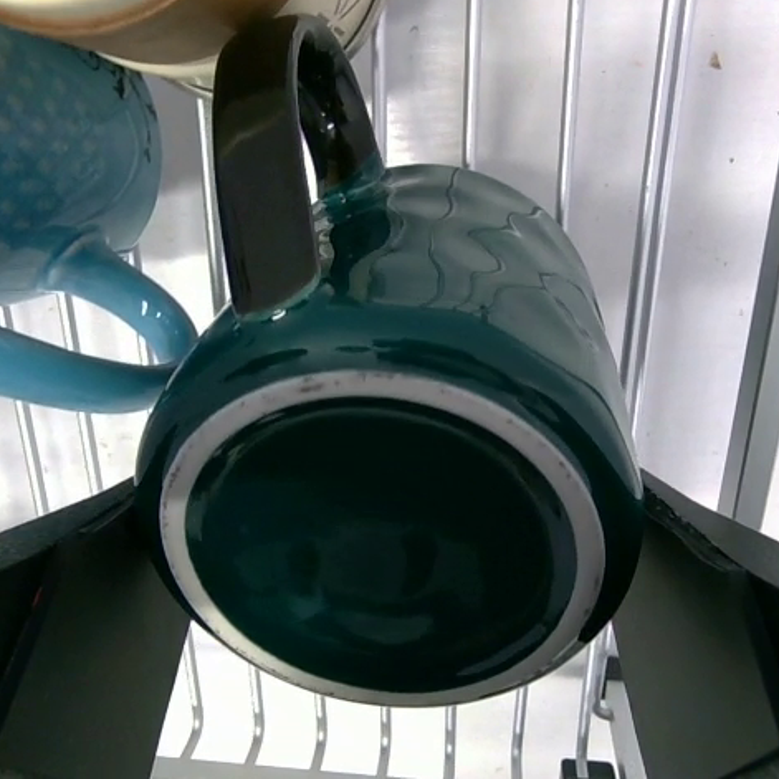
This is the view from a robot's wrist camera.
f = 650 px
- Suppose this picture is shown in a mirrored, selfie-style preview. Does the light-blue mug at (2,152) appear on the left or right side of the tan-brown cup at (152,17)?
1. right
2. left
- 1
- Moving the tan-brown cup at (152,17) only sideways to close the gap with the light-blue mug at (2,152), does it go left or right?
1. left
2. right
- 1
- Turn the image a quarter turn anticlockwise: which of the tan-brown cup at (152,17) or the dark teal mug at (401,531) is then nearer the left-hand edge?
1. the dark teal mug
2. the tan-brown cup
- 2
